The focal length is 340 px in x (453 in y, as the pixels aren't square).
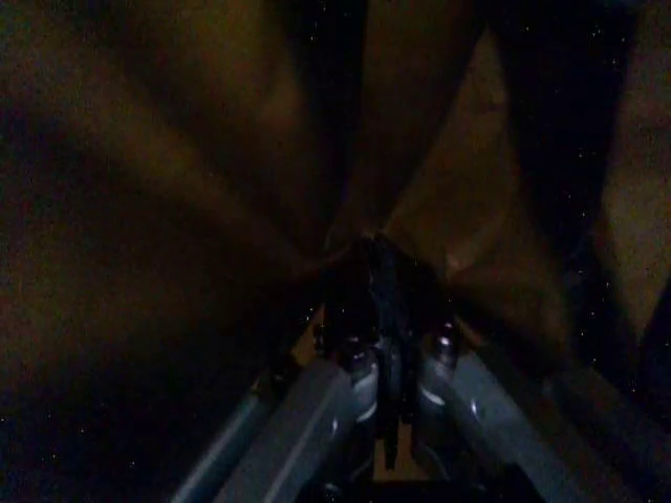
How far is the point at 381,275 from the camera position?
116mm
